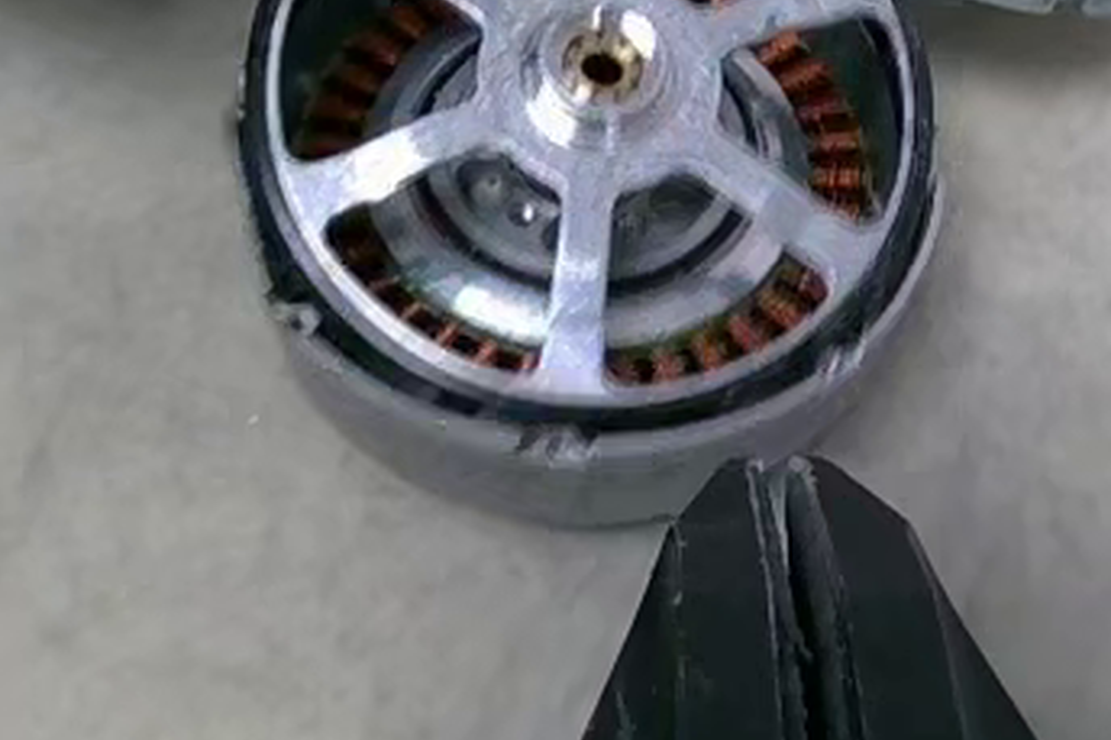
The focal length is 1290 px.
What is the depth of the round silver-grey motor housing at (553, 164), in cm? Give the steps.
Actual size: about 7.8 cm
Edges: (256, 236), (928, 74)
Apparent size = sqrt((928 - 256)^2 + (236 - 74)^2) = 691 px
Depth = focal length * actual size / apparent size = 1290 * 7.8 / 691 = 14.6 cm
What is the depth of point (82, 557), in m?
0.133
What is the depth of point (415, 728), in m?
0.128
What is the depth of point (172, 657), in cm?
12.8
